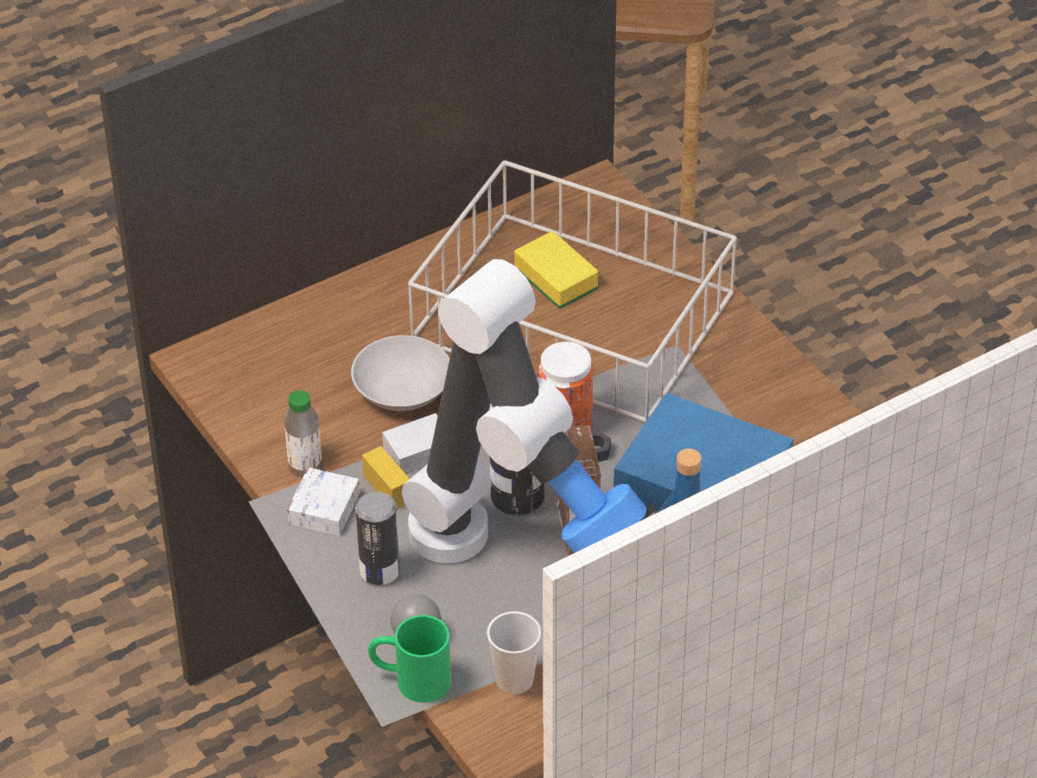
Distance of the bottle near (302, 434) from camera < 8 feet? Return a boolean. false
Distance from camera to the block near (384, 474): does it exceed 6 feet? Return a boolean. true
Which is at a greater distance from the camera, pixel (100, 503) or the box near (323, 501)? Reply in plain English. Pixel (100, 503) lies farther out.
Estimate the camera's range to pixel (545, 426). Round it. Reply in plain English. 12 feet.
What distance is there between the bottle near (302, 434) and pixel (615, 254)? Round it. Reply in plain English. Close to 2 feet.
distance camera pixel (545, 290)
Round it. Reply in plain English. Roughly 14 feet.
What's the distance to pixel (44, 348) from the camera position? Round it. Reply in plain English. Close to 17 feet.
